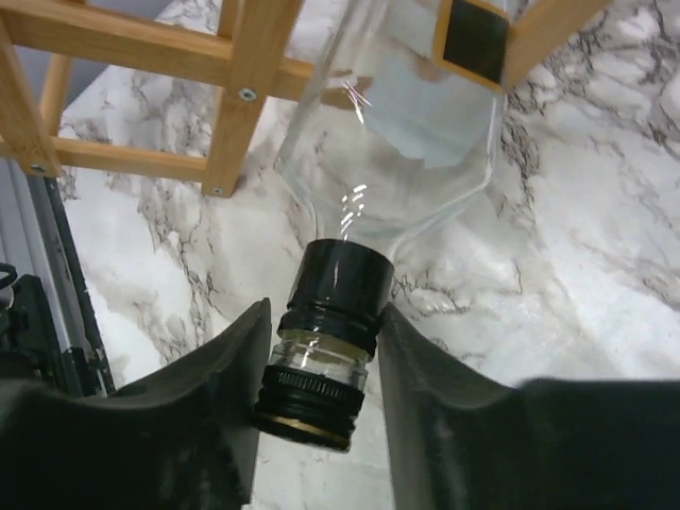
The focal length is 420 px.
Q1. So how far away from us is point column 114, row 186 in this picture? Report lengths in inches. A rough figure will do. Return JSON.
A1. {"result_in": 14}

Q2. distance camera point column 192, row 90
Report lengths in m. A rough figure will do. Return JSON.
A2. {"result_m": 0.34}

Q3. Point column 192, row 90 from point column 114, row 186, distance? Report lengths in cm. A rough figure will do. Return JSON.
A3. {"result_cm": 11}

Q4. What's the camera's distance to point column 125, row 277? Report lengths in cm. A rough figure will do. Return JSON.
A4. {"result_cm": 32}

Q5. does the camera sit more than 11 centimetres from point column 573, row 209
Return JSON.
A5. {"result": true}

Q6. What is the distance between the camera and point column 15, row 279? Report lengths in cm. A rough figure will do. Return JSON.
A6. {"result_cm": 36}

